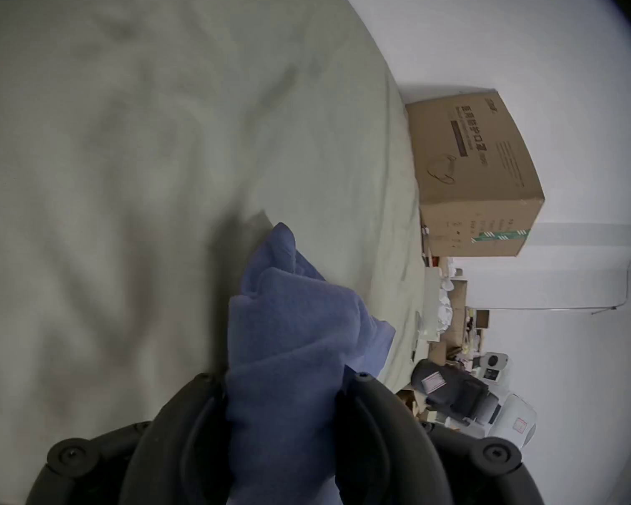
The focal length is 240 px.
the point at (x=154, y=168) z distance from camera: 87 millimetres.
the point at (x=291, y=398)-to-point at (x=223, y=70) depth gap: 35 millimetres.
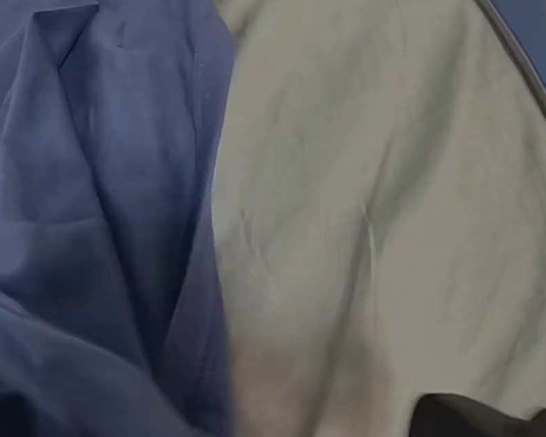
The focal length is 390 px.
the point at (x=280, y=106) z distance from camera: 167 millimetres.
